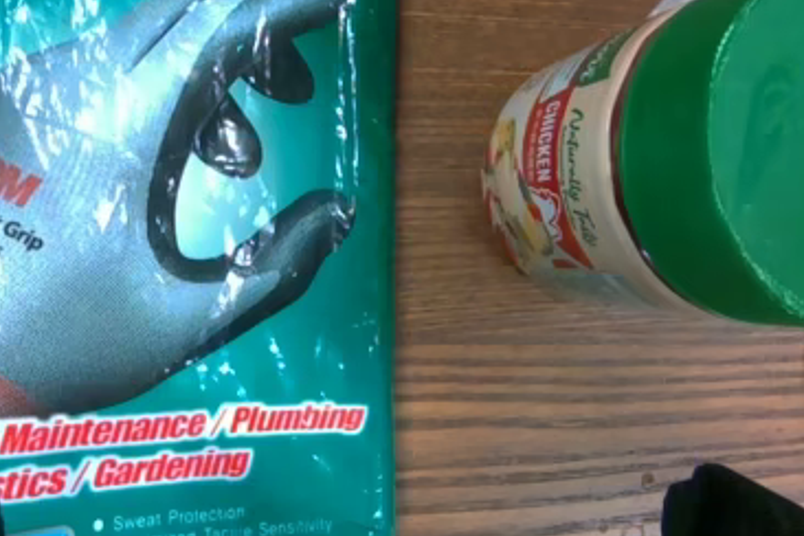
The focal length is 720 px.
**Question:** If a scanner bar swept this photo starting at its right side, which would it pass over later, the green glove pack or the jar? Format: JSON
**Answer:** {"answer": "the green glove pack"}

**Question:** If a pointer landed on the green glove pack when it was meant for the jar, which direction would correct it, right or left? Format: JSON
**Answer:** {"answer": "right"}

